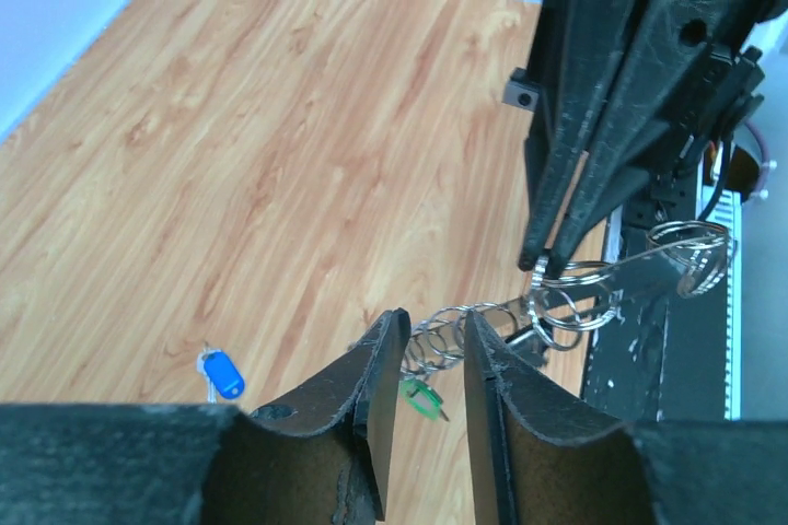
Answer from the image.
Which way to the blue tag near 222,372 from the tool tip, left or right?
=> left
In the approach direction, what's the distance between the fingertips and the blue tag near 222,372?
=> about 11.1 cm
